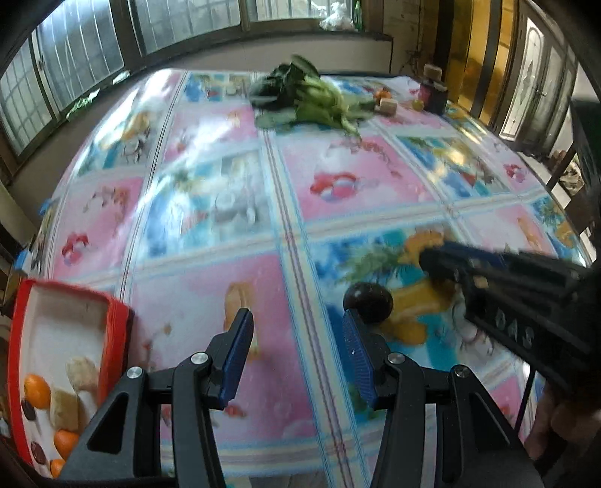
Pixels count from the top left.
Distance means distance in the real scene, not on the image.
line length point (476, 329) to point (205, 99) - 46.5 centimetres
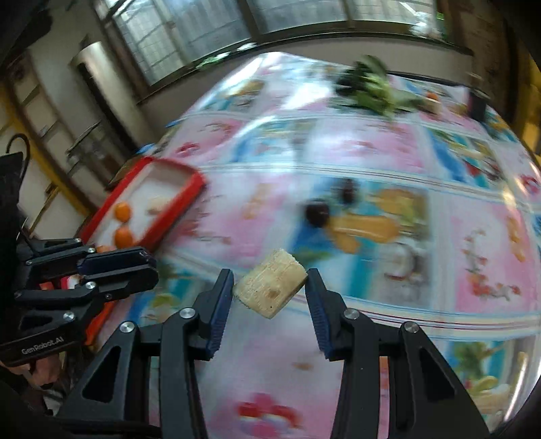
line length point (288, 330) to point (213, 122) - 39.0 centimetres
